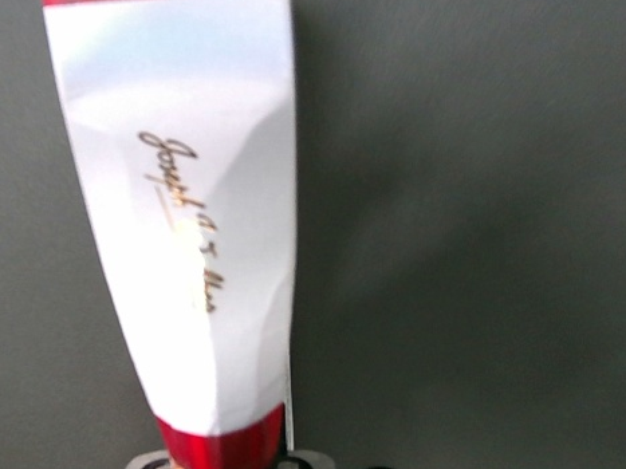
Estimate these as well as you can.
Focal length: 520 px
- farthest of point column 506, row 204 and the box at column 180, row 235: point column 506, row 204
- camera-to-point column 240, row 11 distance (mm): 74
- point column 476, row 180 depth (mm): 169
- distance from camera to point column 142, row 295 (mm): 81
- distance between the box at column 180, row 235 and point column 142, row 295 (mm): 13
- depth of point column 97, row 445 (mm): 178
